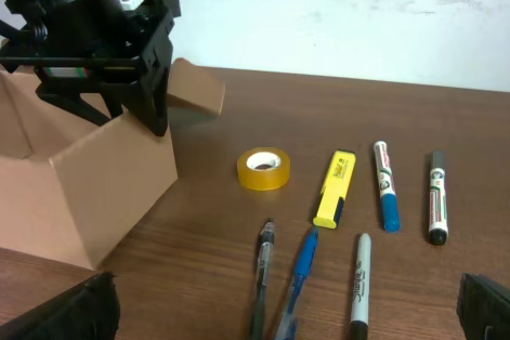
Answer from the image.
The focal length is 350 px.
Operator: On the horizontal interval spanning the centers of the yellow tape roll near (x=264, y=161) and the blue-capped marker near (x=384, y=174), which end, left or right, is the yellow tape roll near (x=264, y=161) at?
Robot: left
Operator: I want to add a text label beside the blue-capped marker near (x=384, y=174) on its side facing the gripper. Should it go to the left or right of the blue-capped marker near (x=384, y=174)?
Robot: left
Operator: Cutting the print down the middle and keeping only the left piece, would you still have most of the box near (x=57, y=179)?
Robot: yes
